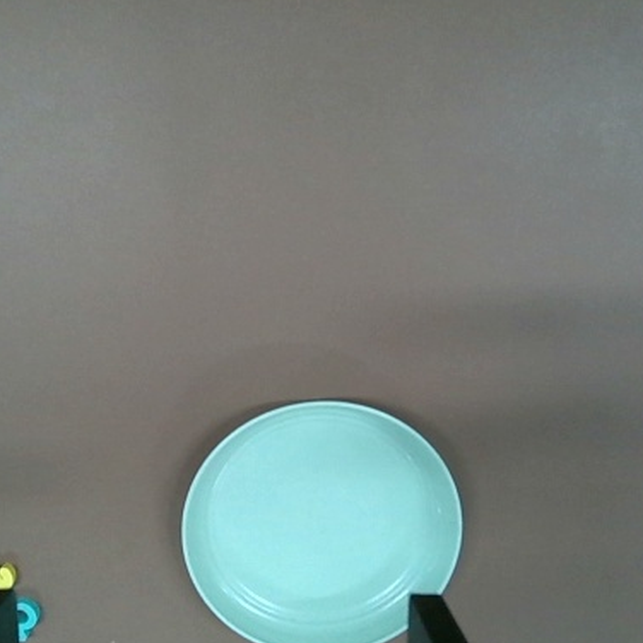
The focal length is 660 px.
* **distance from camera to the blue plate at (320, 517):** 0.487 m
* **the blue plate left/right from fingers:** 0.057 m right
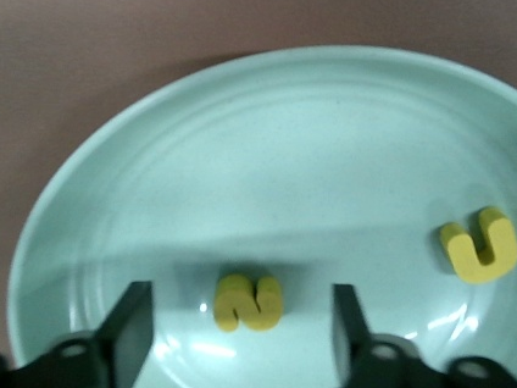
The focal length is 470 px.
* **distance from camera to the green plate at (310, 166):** 0.154 m
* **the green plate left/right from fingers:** 0.022 m right
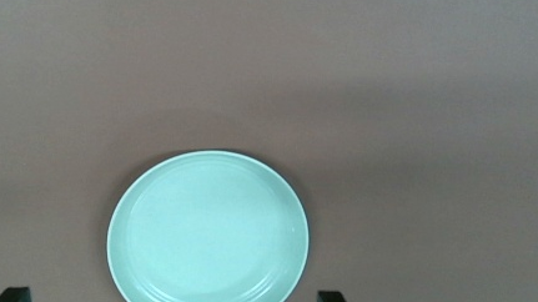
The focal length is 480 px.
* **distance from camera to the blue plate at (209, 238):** 0.494 m
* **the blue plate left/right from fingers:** 0.013 m right
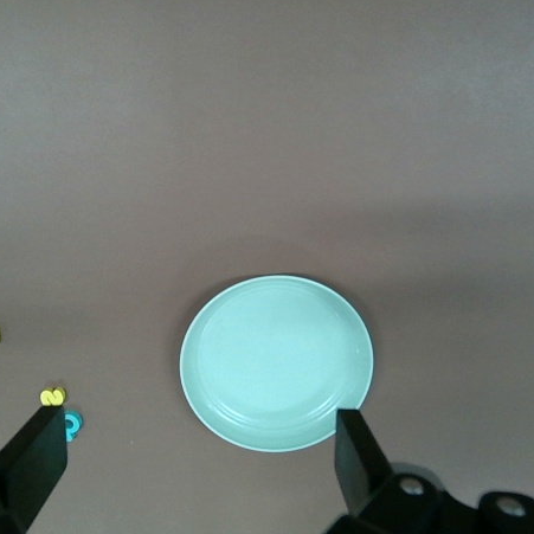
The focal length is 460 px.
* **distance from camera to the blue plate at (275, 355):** 0.488 m
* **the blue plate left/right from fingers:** 0.057 m right
